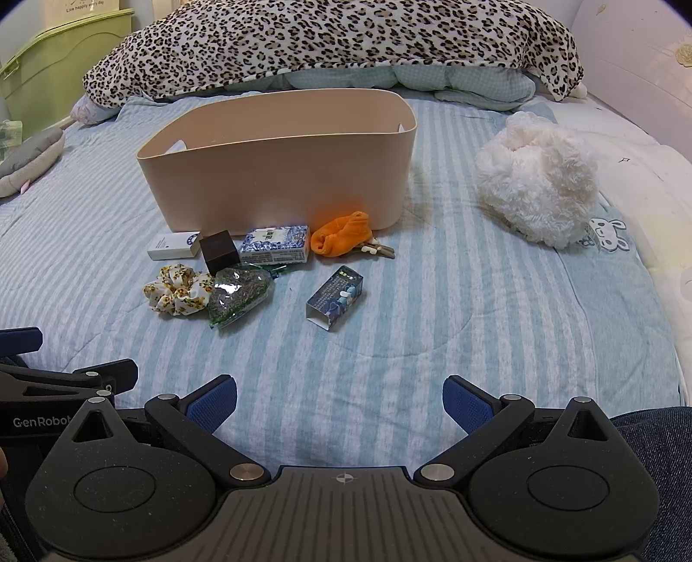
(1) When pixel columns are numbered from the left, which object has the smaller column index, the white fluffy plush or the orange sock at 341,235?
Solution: The orange sock.
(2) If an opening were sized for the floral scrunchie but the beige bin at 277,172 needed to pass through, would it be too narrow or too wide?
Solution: Too narrow.
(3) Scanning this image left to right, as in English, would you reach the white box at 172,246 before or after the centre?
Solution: Before.
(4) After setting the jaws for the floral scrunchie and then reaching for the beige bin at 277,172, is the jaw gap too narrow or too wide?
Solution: Too narrow.
